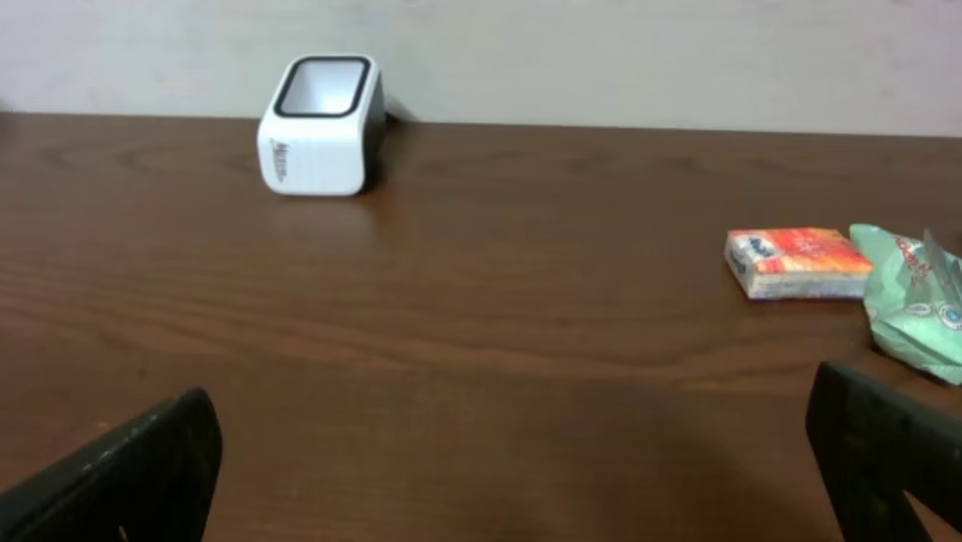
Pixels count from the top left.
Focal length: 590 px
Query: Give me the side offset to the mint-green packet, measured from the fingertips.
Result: 23.3cm right.
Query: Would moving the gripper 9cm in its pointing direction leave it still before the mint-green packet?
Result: Yes.
